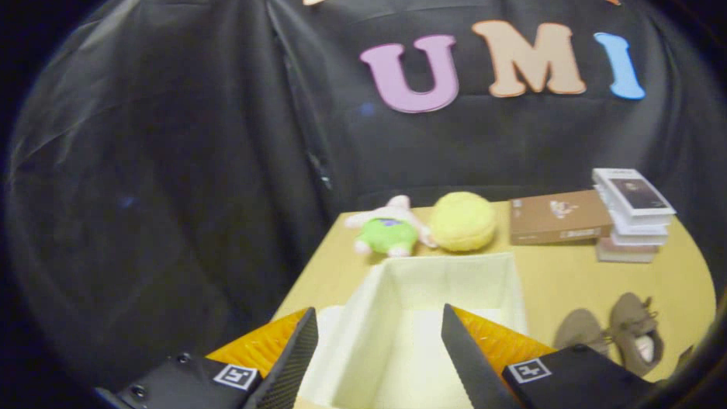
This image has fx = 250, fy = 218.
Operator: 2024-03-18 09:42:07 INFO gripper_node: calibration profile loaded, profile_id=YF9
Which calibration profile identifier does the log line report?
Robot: The log line reports the profile identifier YF9.
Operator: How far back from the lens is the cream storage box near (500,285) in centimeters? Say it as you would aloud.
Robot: Thirty-four centimetres.
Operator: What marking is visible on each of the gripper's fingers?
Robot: Each finger bears a square black-and-white marker.
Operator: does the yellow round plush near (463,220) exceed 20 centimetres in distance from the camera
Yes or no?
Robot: Yes.
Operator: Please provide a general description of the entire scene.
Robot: A gripper is positioned over a yellowish table that holds an open cream bin, soft toys, a brown box, a stack of box-like items and some footwear. Behind the table hangs a dark curtain decorated with large colourful letters.
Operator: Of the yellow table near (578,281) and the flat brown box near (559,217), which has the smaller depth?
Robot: The yellow table.
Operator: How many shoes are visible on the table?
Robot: Two shoes.
